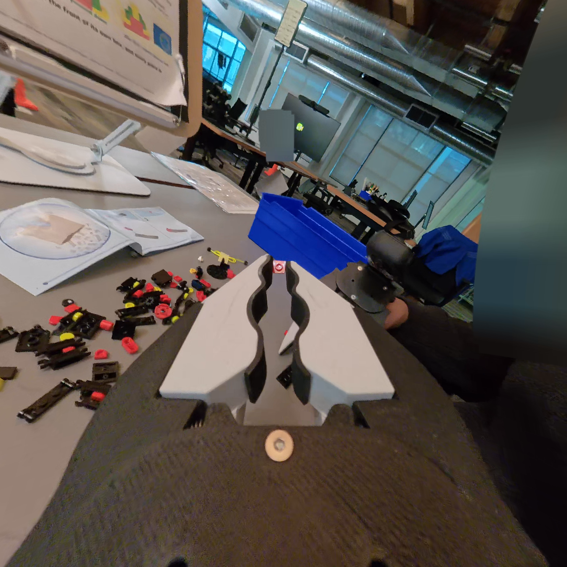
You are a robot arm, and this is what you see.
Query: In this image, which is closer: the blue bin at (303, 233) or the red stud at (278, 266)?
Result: red stud
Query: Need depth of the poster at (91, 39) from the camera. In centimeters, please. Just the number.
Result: 27.0
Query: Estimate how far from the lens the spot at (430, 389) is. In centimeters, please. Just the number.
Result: 6.5
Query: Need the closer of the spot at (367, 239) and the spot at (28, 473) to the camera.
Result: spot at (28, 473)
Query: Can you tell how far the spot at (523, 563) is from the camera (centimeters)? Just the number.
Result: 3.9
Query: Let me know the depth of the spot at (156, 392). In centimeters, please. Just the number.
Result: 6.4
